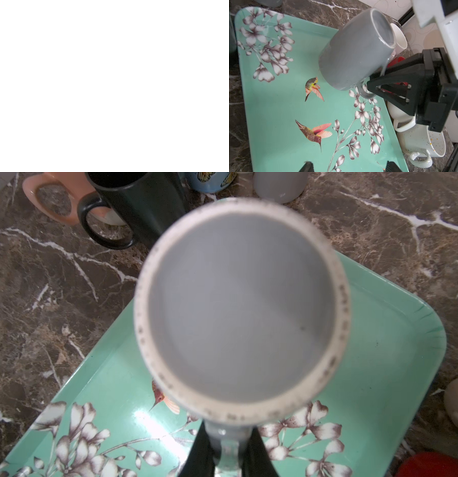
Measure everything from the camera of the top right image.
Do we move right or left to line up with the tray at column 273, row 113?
left
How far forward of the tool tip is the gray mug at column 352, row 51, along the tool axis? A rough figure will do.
roughly 10 centimeters
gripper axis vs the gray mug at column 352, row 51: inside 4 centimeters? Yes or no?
no
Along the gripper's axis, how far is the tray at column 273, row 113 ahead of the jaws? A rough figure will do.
roughly 10 centimeters
